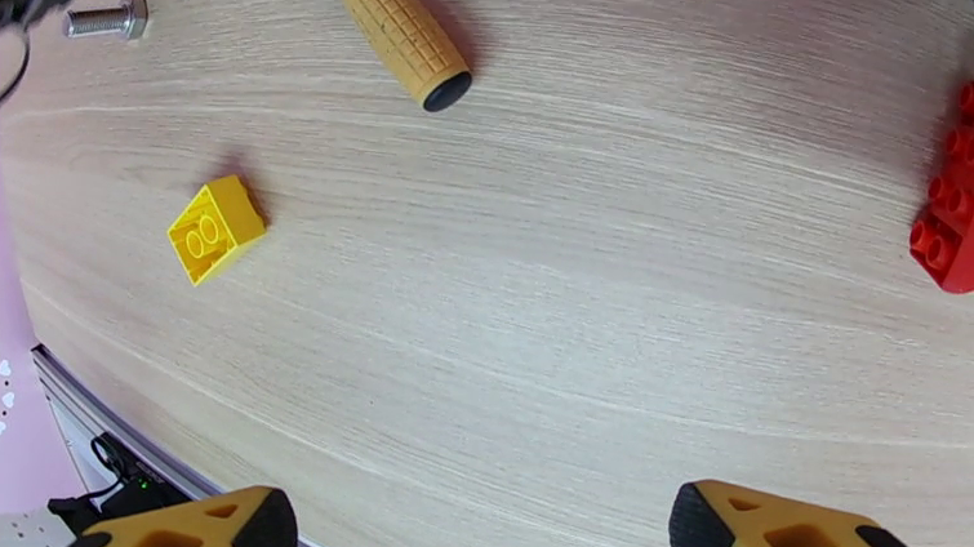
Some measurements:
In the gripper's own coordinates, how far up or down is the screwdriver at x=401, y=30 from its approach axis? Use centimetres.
up by 7.3 centimetres
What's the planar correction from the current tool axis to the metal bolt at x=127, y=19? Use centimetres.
left by 19.0 centimetres / up by 9.2 centimetres
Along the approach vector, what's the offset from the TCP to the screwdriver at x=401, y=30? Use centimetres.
11.4 centimetres
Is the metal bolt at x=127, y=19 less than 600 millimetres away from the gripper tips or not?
yes
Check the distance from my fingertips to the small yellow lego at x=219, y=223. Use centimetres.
18.6 centimetres
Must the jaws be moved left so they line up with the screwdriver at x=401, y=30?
yes
